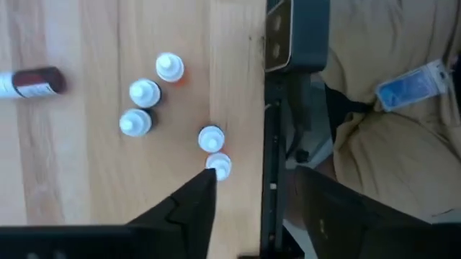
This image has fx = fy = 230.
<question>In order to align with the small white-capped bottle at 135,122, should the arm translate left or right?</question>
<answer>Left.</answer>
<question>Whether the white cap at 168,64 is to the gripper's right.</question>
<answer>Nope.</answer>
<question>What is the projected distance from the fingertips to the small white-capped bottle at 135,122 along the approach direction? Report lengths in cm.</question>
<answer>3.7 cm.</answer>
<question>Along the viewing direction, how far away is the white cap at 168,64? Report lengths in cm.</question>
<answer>13.9 cm.</answer>
